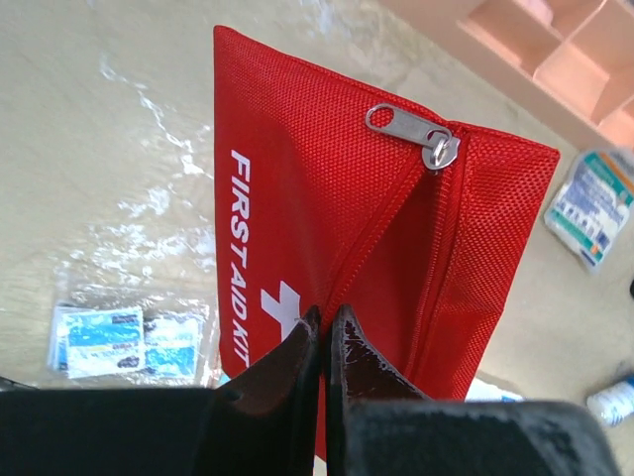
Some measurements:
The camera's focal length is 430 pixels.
For the spot at pixel (129, 241) and the spot at pixel (540, 190), whose distance to the camera is larger? spot at pixel (129, 241)
For the spot at pixel (593, 220) and the spot at pixel (517, 195), whose distance to the camera is larger? spot at pixel (593, 220)
For the spot at pixel (607, 289) and the spot at pixel (421, 178), whose distance to the camera is larger? spot at pixel (607, 289)
How far does the camera sit from the spot at pixel (589, 321)? Give it in mm. Digits only. 417
Determine the distance from the spot at pixel (540, 190) to the spot at pixel (589, 321). Give it in mm. Digits only. 396
Checking: how far is the spot at pixel (421, 178) from the spot at pixel (129, 241)? Give it in mm. Digits only. 275
